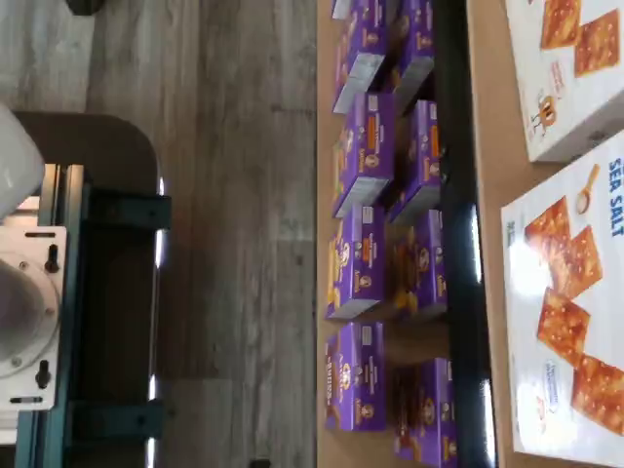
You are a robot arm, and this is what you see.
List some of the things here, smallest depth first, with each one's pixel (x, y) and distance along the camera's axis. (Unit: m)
- purple snack box: [355, 397], 0.771 m
- purple snack box: [426, 434], 0.816 m
- purple snack box: [359, 261], 0.821 m
- purple snack box: [430, 286], 0.846 m
- purple snack box: [364, 165], 0.861 m
- purple snack box: [420, 184], 0.881 m
- purple snack box: [363, 48], 0.911 m
- purple snack box: [415, 62], 0.943 m

